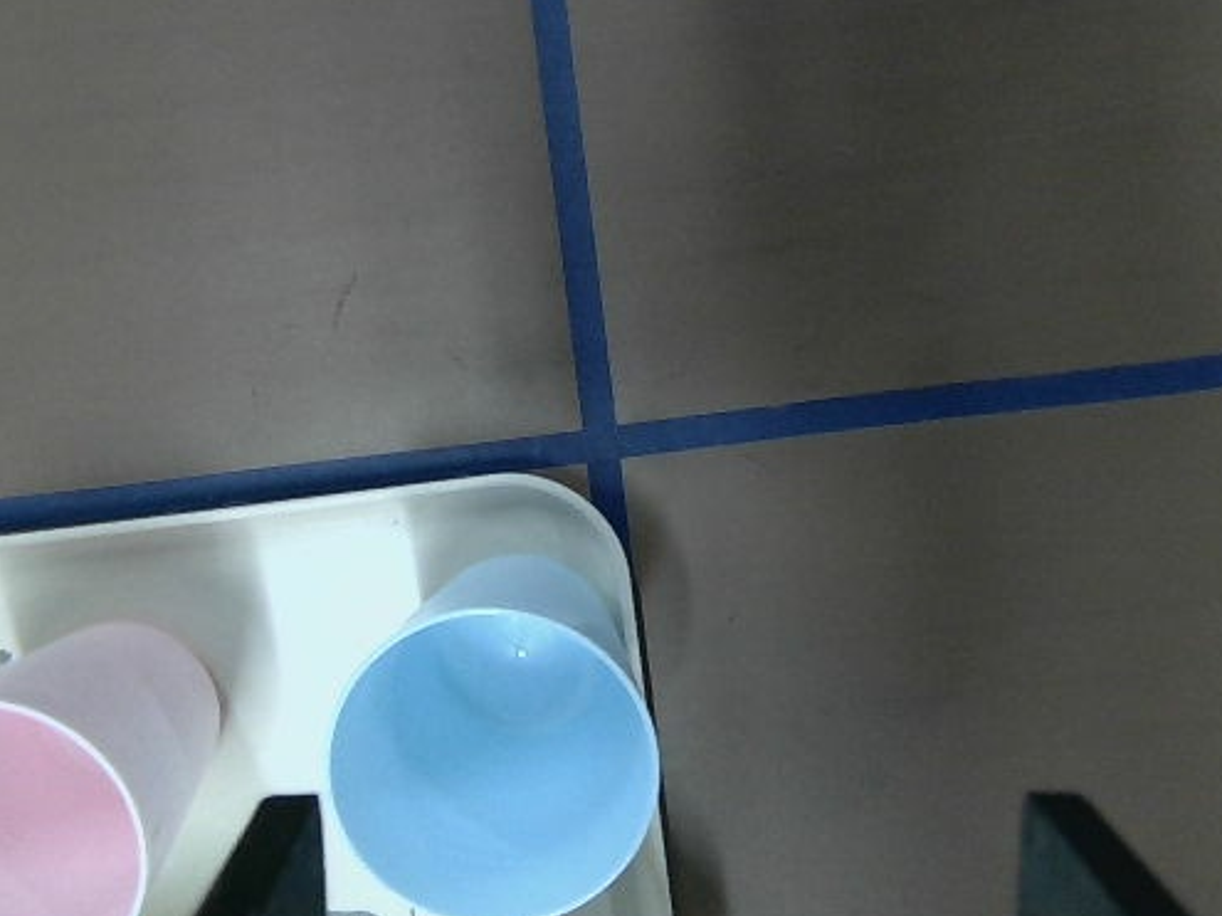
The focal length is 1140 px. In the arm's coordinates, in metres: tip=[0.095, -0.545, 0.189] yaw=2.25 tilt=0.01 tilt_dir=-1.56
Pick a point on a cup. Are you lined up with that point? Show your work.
Cup: pixel (492, 744)
Where the gripper would land: (645, 532)
Error right in the image ≈ -0.046 m
Error up in the image ≈ -0.060 m
Image right, in the arm's axes = (cos(yaw), sin(yaw)) = (cos(2.25), sin(2.25)) = (-0.628, 0.778)
Image up, in the arm's axes = (-sin(yaw), cos(yaw)) = (-0.778, -0.628)
Move = error right × image right + error up × image up = -0.046 × (-0.628, 0.778) + (-0.060) × (-0.778, -0.628) = (0.076, 0.002) m
Goal = tip + move = (0.095, -0.545) + (0.076, 0.002) = (0.171, -0.543) m
Distance to move = √(0.076² + 0.002²) = 0.076 m
Lined up (within 0.02 m)? 0.076 ≥ 0.02, so no
